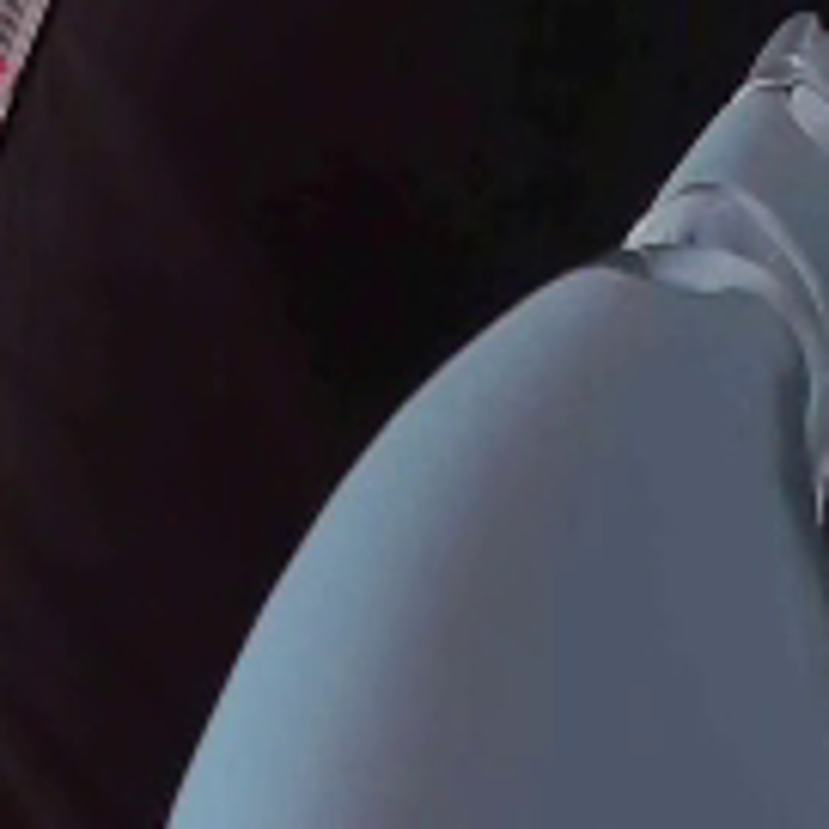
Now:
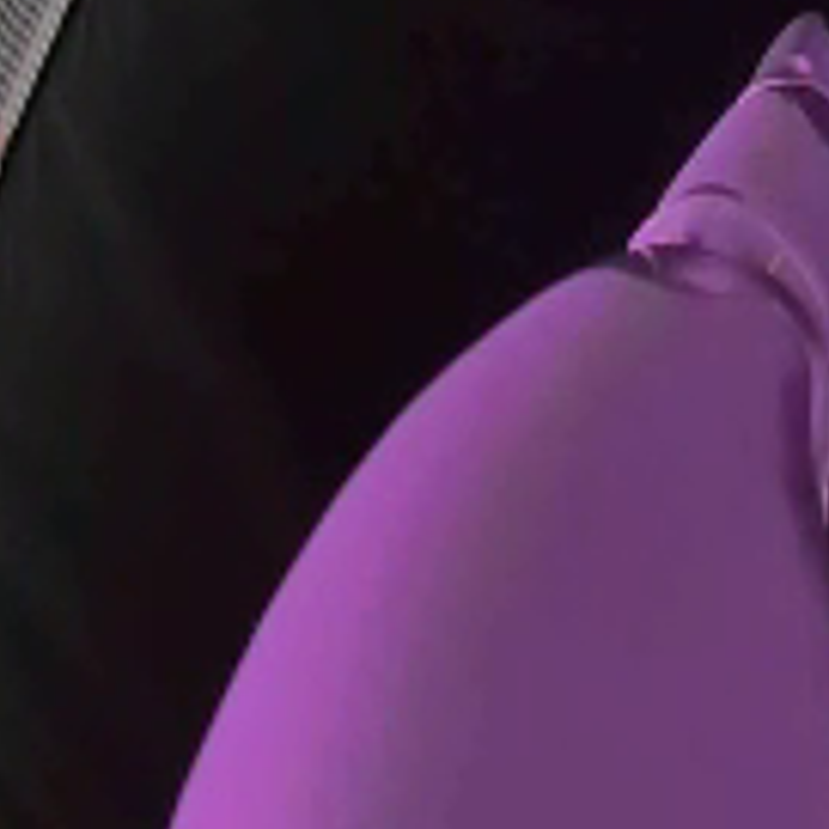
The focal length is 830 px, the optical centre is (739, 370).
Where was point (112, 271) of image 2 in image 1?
[126, 195]
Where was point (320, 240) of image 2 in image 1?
[333, 153]
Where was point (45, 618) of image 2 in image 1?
[64, 539]
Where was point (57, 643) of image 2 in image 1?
[76, 562]
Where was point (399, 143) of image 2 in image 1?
[411, 56]
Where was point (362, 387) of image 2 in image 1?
[377, 293]
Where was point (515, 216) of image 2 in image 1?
[526, 122]
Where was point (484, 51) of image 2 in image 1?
out of view
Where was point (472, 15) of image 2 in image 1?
out of view
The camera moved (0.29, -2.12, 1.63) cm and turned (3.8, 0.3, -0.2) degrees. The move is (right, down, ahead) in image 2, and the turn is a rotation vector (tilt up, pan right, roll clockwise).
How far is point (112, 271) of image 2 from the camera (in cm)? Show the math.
In image 1: (126, 195)
Lens distortion: too large to triangulate
Depth ≈ 81.1 cm
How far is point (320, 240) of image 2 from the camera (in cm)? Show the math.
In image 1: (333, 153)
Lens distortion: too large to triangulate
Depth ≈ 73.5 cm
